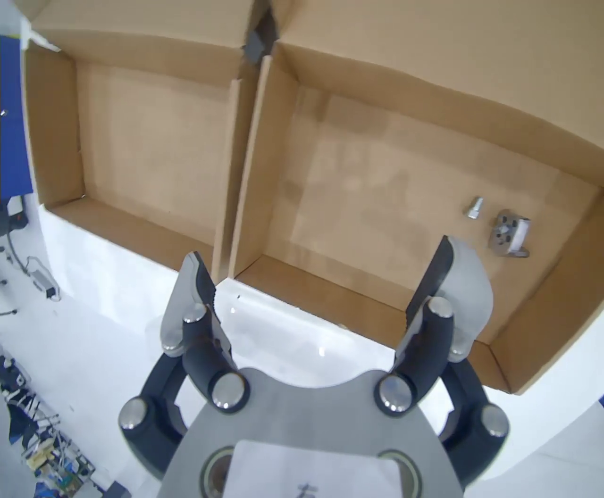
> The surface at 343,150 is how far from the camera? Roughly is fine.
Depth: 23 centimetres.
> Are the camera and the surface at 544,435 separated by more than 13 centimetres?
yes
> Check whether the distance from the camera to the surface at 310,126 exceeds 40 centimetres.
no
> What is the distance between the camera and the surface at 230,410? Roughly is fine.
I'd say 5 centimetres.
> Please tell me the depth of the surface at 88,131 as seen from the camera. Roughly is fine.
Roughly 31 centimetres from the viewpoint.
